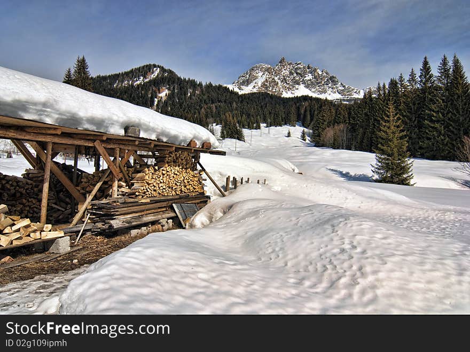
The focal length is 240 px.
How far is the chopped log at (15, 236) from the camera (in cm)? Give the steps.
Opposite edges: (7, 237), (20, 232)
Physical size ≈ 31.8 cm
Size in pixels = sqrt((20 - 7)^2 + (237 - 232)^2) = 14 px
Depth = focal length * physical size / size in pixels = 240 * 31.8 / 14 = 545.1 cm
